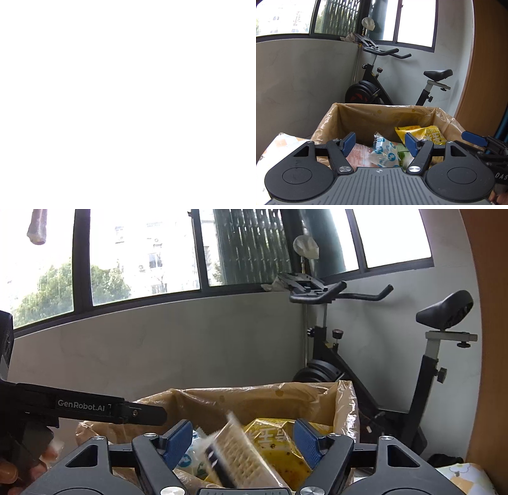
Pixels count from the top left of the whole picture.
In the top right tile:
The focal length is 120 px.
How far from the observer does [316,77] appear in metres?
1.002

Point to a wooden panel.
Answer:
(489, 63)

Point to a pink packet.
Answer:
[361,157]

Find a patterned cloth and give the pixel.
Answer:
(279, 146)

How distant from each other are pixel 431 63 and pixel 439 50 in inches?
6.34

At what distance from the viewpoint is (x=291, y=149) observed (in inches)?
13.57

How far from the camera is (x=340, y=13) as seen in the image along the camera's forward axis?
114.3cm

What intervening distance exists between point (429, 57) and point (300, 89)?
127.9cm

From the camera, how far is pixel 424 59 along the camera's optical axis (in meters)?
1.076

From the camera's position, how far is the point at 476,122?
0.501m

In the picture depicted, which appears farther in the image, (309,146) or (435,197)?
(309,146)

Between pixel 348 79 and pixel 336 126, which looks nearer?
pixel 336 126

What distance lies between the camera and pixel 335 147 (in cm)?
8.7

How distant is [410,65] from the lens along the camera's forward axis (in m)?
1.162

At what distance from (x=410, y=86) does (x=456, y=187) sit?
1.252 meters

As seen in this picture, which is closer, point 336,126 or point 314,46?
point 336,126

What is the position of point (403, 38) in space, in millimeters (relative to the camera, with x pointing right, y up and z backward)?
(284, 839, -1255)

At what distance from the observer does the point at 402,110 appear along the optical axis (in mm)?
303

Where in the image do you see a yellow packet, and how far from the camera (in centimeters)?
[427,134], 22.6 centimeters

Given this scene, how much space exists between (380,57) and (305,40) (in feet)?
2.817

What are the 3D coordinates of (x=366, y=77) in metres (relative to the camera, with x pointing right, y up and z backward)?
(-0.143, 0.288, -1.154)

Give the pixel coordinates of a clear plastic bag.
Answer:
[366, 118]

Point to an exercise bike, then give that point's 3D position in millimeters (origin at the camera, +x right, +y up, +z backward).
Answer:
(375, 88), at (-43, 180, -1143)
